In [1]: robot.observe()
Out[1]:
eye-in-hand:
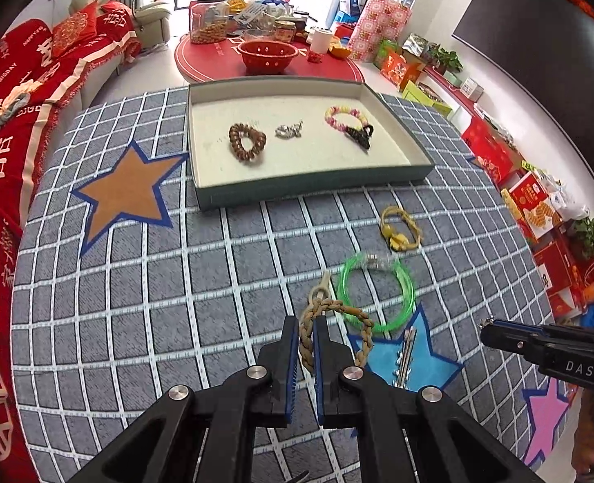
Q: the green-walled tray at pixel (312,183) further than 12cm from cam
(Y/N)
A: Y
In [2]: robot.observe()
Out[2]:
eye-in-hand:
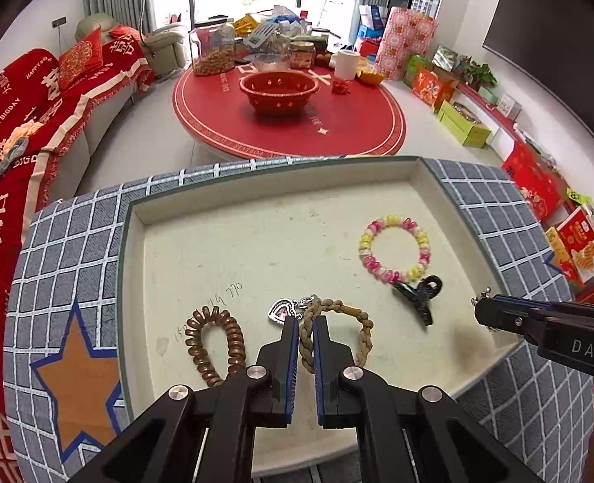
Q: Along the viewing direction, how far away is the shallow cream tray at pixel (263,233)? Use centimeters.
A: 20.8cm
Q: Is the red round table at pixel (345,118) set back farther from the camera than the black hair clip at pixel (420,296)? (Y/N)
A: Y
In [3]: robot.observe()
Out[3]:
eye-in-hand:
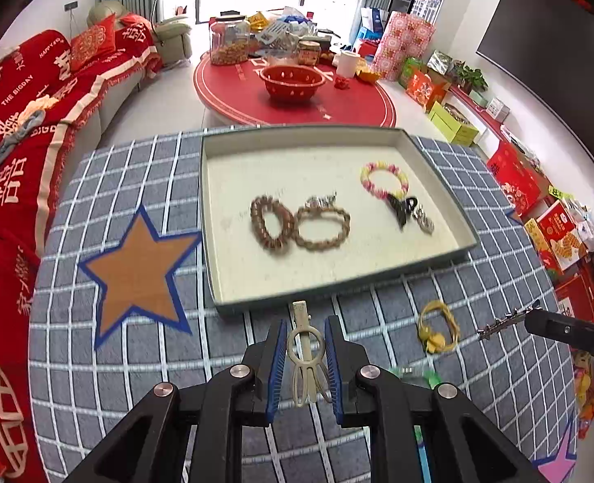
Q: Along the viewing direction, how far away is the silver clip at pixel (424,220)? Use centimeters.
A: 27.6cm
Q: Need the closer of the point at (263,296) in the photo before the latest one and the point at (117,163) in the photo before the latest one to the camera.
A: the point at (263,296) in the photo before the latest one
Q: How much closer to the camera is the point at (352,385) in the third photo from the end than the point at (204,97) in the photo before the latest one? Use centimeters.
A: 52.8cm
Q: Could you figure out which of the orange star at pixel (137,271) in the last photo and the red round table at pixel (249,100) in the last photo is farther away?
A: the red round table
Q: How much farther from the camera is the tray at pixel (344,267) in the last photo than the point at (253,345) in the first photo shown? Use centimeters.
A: 5.7cm
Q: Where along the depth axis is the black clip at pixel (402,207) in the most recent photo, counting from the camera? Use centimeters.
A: 26.5cm
